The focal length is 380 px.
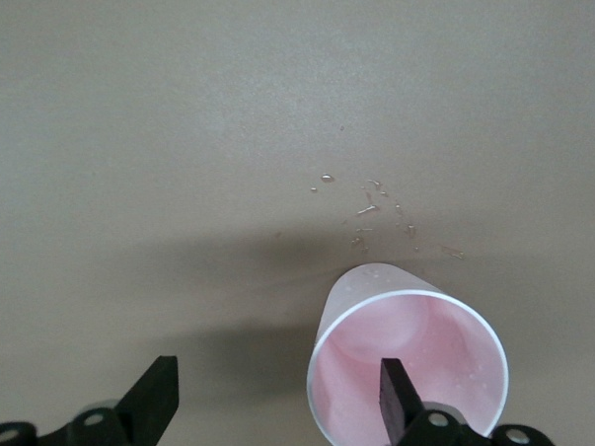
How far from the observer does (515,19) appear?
0.196m

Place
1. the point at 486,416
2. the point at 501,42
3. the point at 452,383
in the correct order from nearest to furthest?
the point at 486,416, the point at 452,383, the point at 501,42

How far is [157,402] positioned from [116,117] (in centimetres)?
15.0

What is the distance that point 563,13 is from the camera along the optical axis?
195 mm

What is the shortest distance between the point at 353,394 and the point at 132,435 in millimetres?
99

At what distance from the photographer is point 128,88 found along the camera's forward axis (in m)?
0.206

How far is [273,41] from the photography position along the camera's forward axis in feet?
0.659

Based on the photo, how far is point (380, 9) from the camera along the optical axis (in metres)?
0.197

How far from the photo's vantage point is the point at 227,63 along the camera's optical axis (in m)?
0.203

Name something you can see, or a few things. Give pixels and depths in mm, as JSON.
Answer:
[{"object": "cup", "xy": [449, 349], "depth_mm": 180}]

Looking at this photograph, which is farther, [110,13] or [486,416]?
[110,13]

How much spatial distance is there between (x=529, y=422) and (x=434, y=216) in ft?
0.471

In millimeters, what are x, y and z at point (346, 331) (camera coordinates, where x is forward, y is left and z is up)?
(221, -29, -63)

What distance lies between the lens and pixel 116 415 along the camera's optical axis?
4.37 inches

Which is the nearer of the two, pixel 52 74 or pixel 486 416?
pixel 486 416

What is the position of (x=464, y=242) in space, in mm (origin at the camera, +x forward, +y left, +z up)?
(214, -95, -11)

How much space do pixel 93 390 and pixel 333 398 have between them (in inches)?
6.25

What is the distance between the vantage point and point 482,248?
215mm
